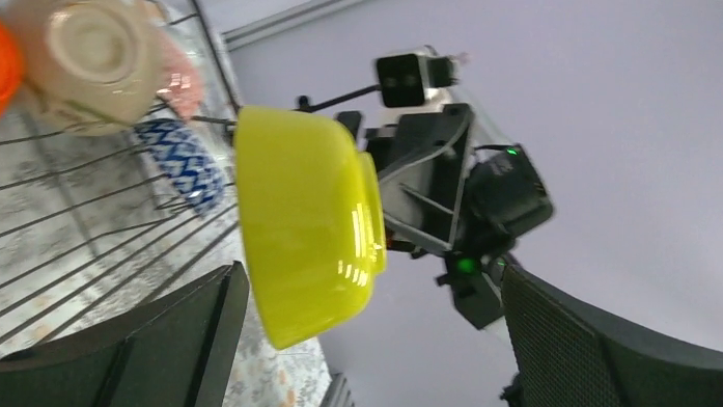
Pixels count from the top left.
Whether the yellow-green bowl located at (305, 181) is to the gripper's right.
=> No
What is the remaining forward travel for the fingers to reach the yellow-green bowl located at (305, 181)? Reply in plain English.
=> It's 0.033 meters.
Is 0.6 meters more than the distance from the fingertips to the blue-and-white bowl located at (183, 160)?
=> Yes
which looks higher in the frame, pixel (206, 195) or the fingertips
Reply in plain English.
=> In the frame, pixel (206, 195) appears higher than the fingertips.
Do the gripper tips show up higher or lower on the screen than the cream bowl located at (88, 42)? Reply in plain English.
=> In the photo, the gripper tips appear lower than the cream bowl located at (88, 42).
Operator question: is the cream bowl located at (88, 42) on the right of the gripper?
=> No
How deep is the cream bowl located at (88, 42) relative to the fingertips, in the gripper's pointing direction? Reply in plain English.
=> It's 0.213 meters.
